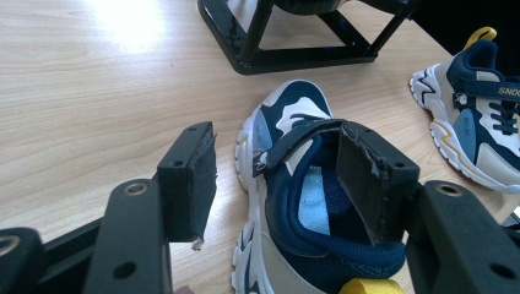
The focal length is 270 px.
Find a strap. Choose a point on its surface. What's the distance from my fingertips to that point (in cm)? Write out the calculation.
Where the fingertips would meet: at (271, 135), depth ≈ 10.8 cm
Strap: at (267, 159), depth ≈ 17.3 cm
Forward = object depth - fingertip depth = 17.3 - 10.8 = 6.5 cm
Right of the fingertips ≈ 0.1 cm
Down from the fingertips ≈ 1.3 cm
Straight-line distance = sqrt(forward^2 + right^2 + down^2) = sqrt(6.5^2 + 0.1^2 + 1.3^2) = 6.6 cm
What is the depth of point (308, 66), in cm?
36.1
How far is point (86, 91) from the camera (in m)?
0.23
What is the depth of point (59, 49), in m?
0.24
